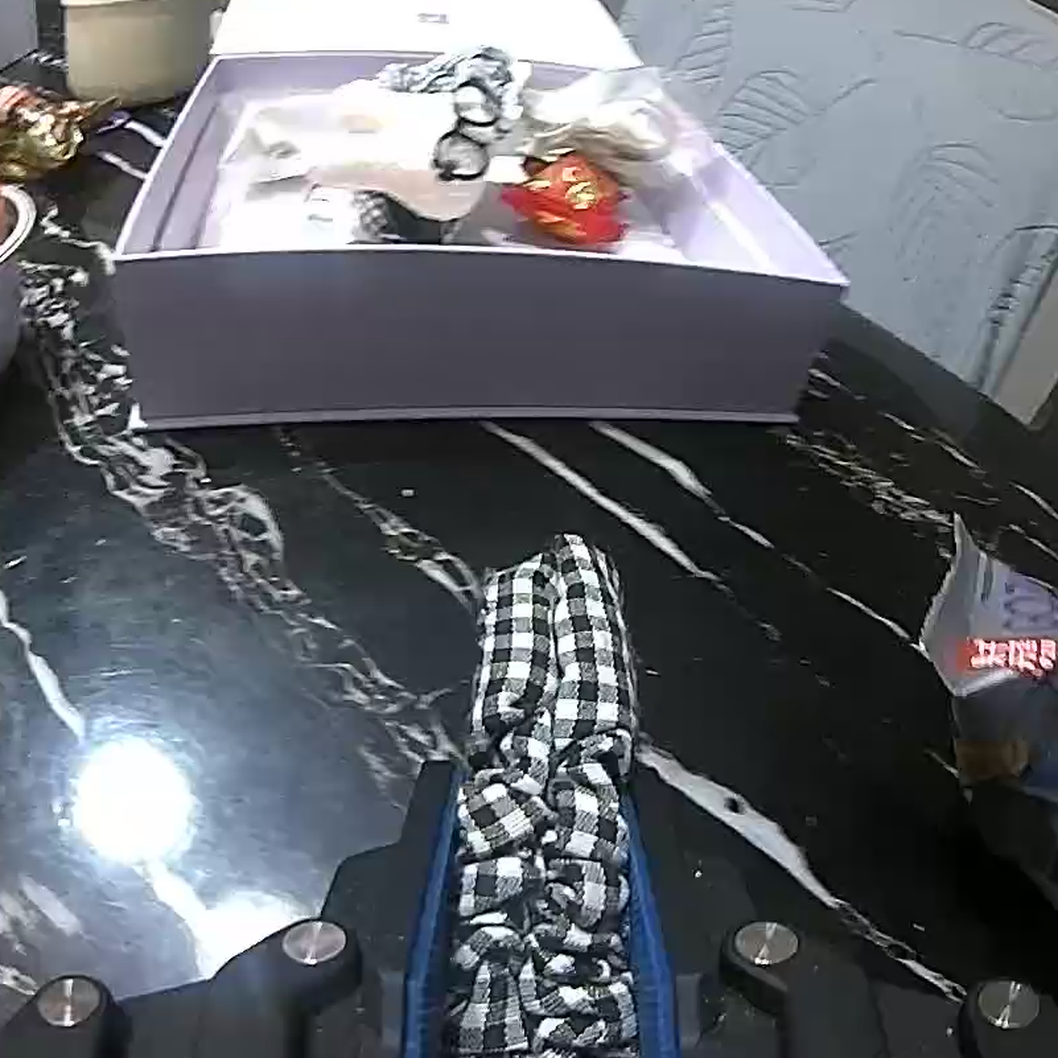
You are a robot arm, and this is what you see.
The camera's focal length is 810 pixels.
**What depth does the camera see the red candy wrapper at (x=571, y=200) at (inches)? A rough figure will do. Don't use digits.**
Twelve inches.

